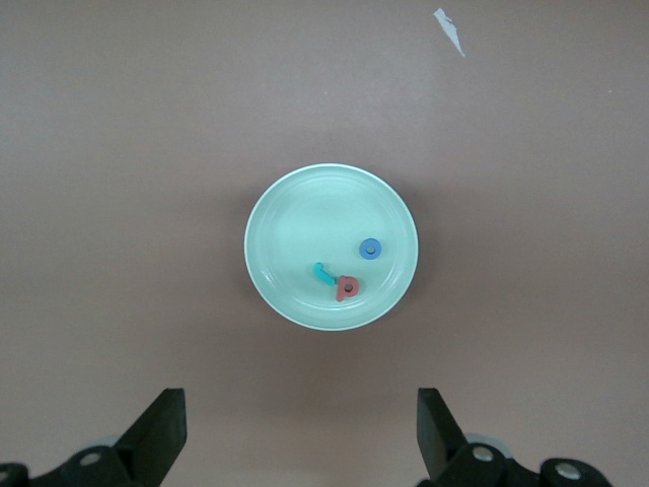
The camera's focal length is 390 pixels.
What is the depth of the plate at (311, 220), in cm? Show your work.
True span ≈ 19.6 cm
Edge pixels: (244, 247), (417, 247)
Apparent span = 417 - 244 = 173 px
Depth = focal length · true span / apparent span = 390 · 19.6 / 173 = 44.2 cm
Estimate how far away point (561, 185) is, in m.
0.442
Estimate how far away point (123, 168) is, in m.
0.459
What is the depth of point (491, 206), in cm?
45.2
